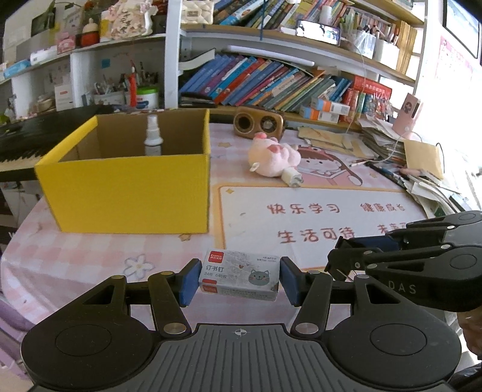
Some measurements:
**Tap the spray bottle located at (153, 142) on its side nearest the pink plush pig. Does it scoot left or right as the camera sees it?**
Left.

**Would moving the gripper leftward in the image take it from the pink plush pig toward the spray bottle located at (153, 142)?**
Yes.

